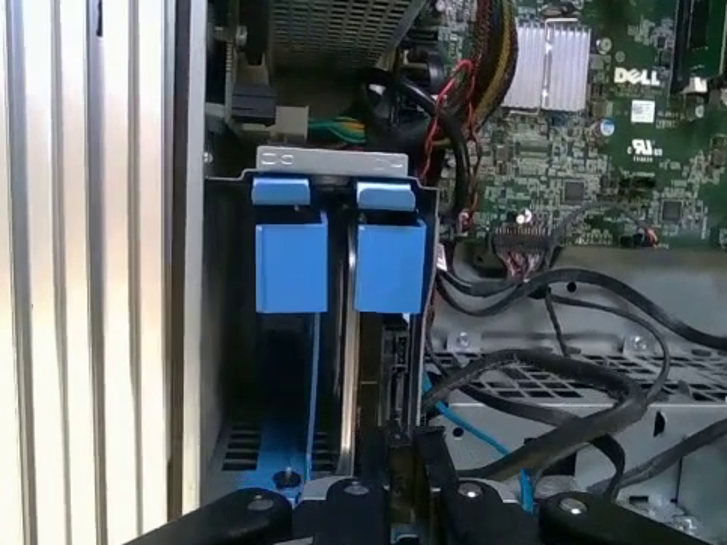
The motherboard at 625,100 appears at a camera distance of 13 inches.
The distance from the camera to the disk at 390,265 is 7 inches.
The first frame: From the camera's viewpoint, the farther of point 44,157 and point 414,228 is point 44,157.
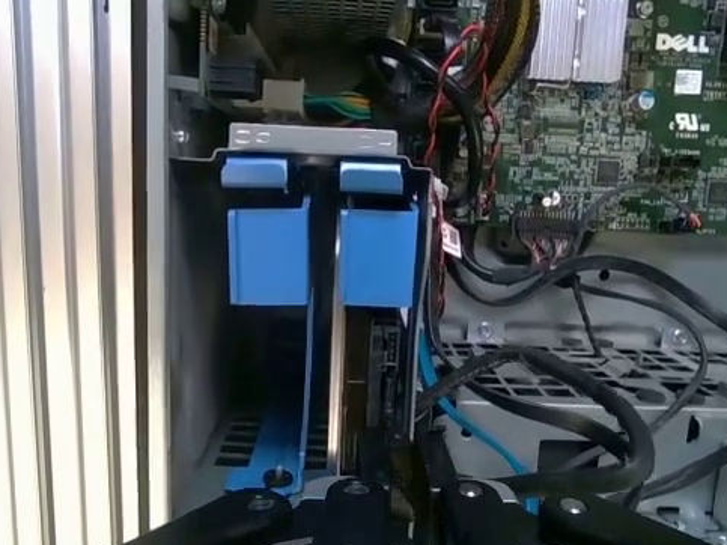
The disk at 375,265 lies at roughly 6 inches from the camera.
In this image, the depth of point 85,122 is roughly 12 inches.
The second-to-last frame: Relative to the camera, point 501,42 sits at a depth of 9 inches.
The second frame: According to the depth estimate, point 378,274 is 6 inches from the camera.
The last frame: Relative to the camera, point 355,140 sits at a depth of 6 inches.
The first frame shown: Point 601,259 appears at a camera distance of 13 inches.
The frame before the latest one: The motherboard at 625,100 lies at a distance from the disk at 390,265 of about 8 inches.
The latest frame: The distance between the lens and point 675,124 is 12 inches.
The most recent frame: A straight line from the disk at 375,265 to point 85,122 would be 9 inches long.
